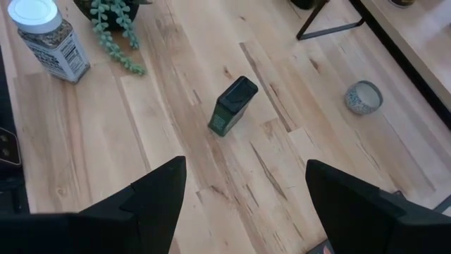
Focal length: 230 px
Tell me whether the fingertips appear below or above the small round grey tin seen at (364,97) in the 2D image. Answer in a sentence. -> The fingertips appear below the small round grey tin seen at (364,97) in the 2D image.
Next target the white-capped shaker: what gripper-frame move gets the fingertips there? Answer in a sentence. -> To bring the fingertips to the white-capped shaker, the gripper must move 215 millimeters left, 61 millimeters up and 183 millimeters forward.
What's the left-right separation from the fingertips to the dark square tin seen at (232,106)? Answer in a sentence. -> Seen from the wrist camera, the dark square tin seen at (232,106) is offset from the fingertips by 3 millimeters left.
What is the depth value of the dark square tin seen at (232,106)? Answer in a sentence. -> The range from the camera to the dark square tin seen at (232,106) is 283 millimeters.
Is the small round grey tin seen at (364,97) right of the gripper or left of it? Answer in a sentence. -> In this image, the small round grey tin seen at (364,97) sits on the gripper's right.
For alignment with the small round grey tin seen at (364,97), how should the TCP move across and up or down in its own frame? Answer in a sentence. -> To center the small round grey tin seen at (364,97) on the tool axis, the gripper moves 237 millimeters right and 35 millimeters down.
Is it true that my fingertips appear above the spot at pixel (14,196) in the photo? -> Yes.
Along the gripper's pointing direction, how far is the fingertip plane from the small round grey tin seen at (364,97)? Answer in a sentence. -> To be level with the small round grey tin seen at (364,97), the gripper must still advance 307 millimeters.
